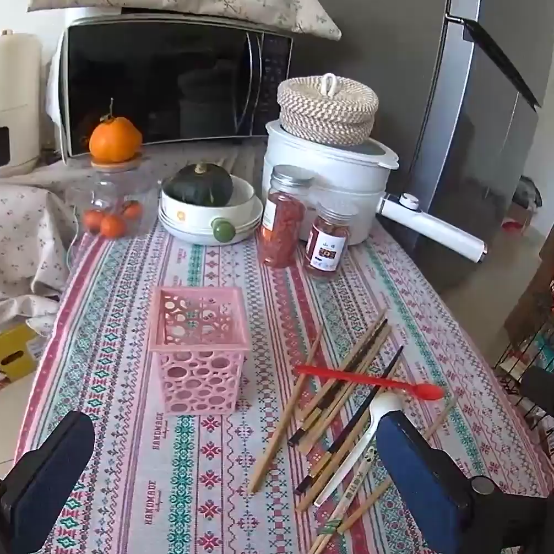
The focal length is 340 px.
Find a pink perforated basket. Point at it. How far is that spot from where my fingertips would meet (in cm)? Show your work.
Where the fingertips would meet: pixel (236, 405), depth ≈ 13.1 cm
Pink perforated basket: pixel (208, 369), depth ≈ 26.8 cm
Forward = object depth - fingertip depth = 26.8 - 13.1 = 13.7 cm
Right of the fingertips ≈ -2.2 cm
Down from the fingertips ≈ 0.7 cm
Straight-line distance = √(forward² + right² + down²) = √(13.7² + (-2.2)² + 0.7²) = 13.9 cm
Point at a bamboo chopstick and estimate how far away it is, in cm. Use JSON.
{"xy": [261, 468], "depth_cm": 27.1}
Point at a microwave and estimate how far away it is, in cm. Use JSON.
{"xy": [187, 78], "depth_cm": 50.2}
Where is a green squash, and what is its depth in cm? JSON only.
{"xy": [202, 185], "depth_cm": 48.4}
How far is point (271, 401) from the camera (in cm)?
33.5
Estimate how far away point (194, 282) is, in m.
0.461
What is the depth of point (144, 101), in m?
0.495
